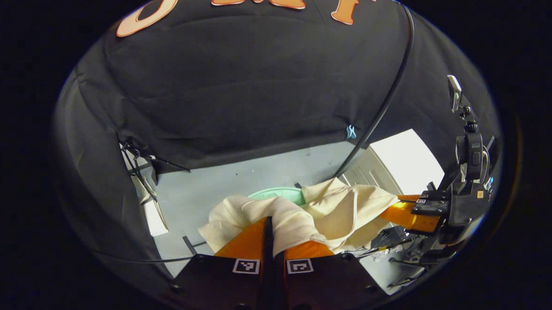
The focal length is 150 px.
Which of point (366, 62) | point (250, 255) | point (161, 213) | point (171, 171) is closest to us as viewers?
point (250, 255)

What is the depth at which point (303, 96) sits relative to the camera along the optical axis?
71.8cm

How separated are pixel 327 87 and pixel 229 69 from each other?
51.9 centimetres

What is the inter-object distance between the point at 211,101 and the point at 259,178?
0.753 meters

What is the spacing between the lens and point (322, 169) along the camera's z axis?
1282 mm

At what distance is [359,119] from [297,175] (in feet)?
2.387

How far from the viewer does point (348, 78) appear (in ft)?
2.250

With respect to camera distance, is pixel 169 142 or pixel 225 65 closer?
pixel 225 65

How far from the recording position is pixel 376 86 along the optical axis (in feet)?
2.596

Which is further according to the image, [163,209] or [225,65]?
[163,209]

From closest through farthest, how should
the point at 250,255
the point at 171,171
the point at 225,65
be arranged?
the point at 250,255, the point at 225,65, the point at 171,171

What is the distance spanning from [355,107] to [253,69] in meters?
0.774

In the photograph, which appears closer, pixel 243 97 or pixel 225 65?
pixel 225 65

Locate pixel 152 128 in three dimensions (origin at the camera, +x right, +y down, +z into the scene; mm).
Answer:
(-645, -152, 581)

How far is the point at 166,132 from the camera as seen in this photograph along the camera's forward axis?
62.9cm

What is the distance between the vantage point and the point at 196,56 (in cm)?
38.2

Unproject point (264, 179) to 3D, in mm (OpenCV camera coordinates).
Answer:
(-89, 214, 1146)

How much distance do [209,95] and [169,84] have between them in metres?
0.194

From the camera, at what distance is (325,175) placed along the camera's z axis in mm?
1253

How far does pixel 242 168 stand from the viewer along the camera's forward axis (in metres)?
1.165

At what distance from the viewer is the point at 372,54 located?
0.559 meters

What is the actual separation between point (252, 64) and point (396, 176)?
2.673 ft

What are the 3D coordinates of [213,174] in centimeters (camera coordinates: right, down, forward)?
(-48.8, 17.6, 109.0)
